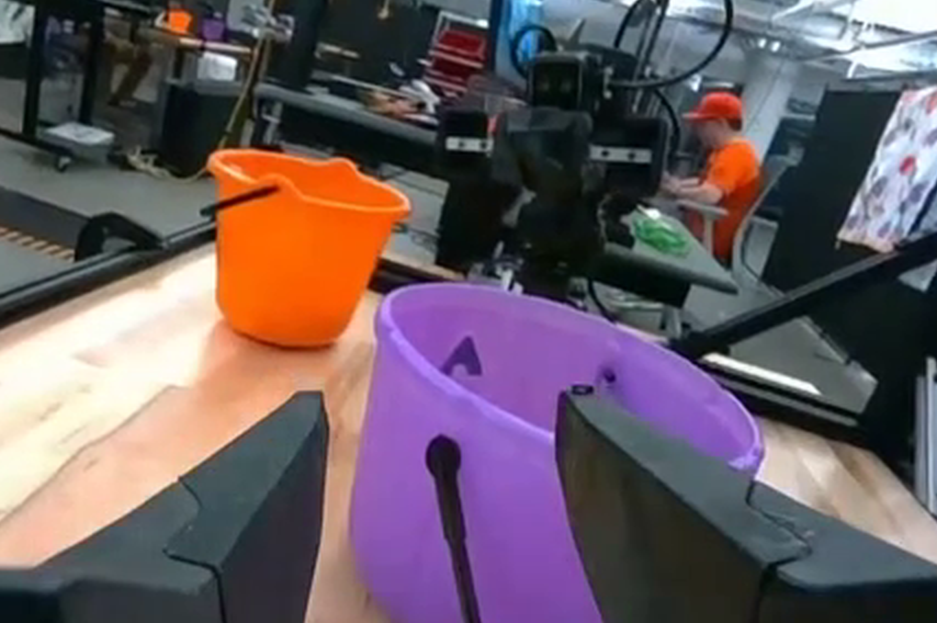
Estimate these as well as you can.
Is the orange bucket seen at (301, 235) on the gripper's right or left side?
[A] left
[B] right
A
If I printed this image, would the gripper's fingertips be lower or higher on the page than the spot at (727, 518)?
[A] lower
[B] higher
B
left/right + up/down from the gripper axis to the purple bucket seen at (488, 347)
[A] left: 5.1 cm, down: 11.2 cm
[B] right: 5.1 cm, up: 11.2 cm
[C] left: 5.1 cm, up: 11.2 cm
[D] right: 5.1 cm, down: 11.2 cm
D
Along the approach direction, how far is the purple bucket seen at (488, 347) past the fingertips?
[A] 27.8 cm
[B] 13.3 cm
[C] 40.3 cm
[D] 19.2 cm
A
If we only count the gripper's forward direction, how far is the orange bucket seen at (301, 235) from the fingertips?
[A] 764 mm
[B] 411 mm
B
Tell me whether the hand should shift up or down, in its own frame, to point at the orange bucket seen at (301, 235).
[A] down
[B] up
A
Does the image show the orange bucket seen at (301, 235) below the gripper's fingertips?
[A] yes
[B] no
B
